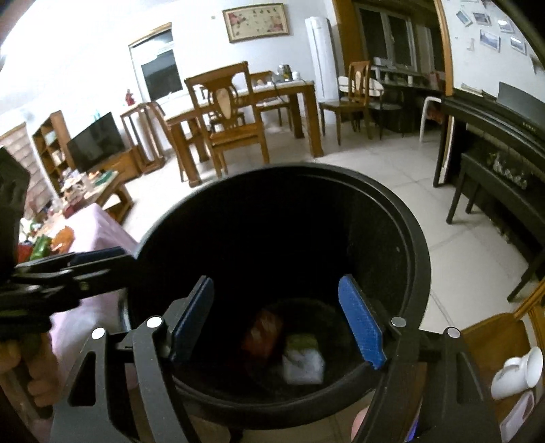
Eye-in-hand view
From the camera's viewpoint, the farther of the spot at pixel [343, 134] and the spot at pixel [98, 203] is the spot at pixel [343, 134].
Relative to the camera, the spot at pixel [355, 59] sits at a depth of 2.55m.
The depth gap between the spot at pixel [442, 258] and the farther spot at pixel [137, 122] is 1.64m.
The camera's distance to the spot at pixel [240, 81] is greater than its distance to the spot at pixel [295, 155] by 0.60m.
